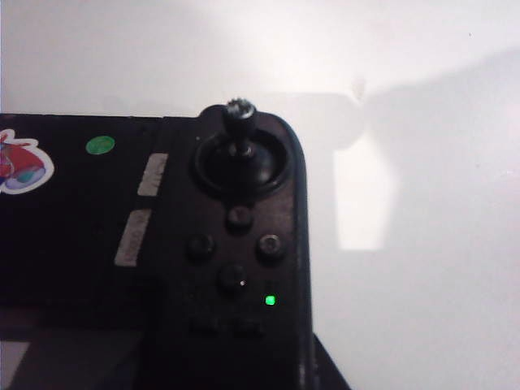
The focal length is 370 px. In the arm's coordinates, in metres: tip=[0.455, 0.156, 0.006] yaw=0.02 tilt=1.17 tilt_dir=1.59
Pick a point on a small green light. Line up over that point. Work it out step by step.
Small green light: at (270, 301)
Where the gripper would land: (230, 337)
Gap right in the image ≈ 0.010 m
Gap up in the image ≈ 0.002 m
Image right, in the arm's axes = (cos(yaw), sin(yaw)) = (cos(0.02), sin(0.02)) = (1.000, 0.020)
Image up, in the arm's axes = (-sin(yaw), cos(yaw)) = (-0.020, 1.000)
Move = gap right · image right + gap up · image up = 0.010 · (1.000, 0.020) + 0.002 · (-0.020, 1.000) = (0.010, 0.002) m
New position = tip + move = (0.455, 0.156) + (0.010, 0.002) = (0.465, 0.158) m
Length of the move = √(0.010² + 0.002²) = 0.010 m
Lined up to begin with (within 0.02 m)? 0.010 < 0.02, so yes
